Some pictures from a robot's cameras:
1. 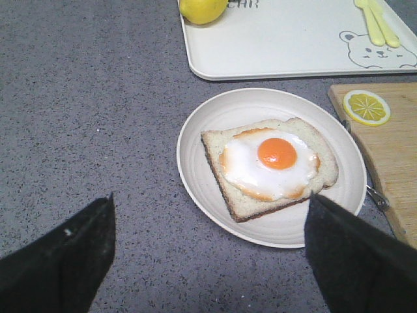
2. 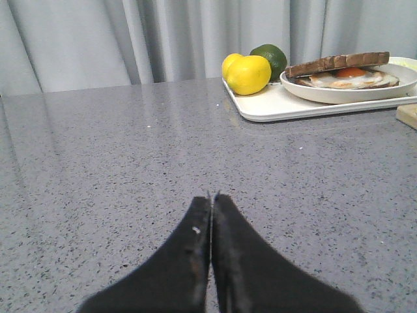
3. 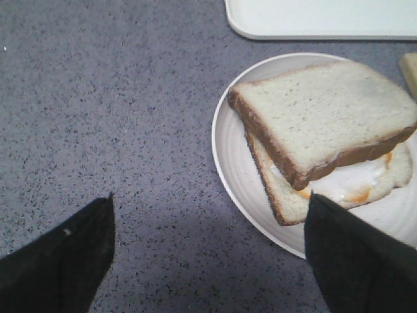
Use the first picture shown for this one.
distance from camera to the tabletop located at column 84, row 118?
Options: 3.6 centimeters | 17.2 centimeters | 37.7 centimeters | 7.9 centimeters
37.7 centimeters

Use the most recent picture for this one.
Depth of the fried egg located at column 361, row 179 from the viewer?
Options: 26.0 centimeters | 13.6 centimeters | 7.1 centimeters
26.0 centimeters

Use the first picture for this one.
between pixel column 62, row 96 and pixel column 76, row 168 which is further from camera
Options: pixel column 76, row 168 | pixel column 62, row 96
pixel column 62, row 96

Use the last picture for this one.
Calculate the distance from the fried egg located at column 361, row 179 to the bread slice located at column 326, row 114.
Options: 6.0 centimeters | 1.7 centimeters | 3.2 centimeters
6.0 centimeters

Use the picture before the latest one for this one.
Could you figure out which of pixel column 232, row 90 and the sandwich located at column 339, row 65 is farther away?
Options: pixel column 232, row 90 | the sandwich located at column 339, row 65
pixel column 232, row 90

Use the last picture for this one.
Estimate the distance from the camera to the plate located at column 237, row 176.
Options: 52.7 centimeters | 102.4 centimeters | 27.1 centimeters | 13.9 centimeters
27.1 centimeters

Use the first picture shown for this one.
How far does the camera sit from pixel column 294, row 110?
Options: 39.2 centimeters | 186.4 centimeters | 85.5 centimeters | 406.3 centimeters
39.2 centimeters

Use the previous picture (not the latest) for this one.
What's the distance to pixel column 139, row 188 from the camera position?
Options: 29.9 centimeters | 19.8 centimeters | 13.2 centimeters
29.9 centimeters

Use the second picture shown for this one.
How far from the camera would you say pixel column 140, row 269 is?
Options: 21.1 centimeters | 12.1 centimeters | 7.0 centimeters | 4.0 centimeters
7.0 centimeters

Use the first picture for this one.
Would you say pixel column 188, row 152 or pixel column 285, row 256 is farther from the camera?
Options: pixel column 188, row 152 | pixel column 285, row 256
pixel column 188, row 152

